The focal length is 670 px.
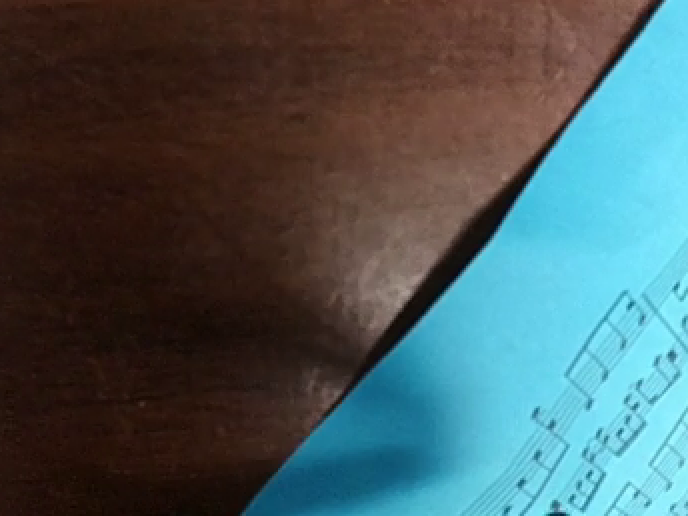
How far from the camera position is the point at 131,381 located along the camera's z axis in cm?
9.0

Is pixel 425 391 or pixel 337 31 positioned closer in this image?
pixel 337 31

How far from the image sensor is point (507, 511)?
11.9 centimetres

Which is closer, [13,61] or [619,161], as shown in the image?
[13,61]

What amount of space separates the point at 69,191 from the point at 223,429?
0.041 metres

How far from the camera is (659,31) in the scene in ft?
0.338

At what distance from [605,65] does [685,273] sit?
45 mm

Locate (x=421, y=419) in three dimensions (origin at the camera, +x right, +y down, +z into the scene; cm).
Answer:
(1.2, 2.6, 10.7)

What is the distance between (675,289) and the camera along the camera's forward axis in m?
0.119

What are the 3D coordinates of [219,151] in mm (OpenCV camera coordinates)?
(-16, -14, 85)

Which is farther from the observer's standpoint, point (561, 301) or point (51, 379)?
point (561, 301)

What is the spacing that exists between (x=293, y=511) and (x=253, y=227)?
4.7 centimetres

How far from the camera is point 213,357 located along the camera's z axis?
93 millimetres

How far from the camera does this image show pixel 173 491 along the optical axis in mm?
96

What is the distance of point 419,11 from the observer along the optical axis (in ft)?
0.291

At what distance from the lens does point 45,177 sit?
79 millimetres

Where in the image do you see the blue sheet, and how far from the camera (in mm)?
[663, 361], 123 mm
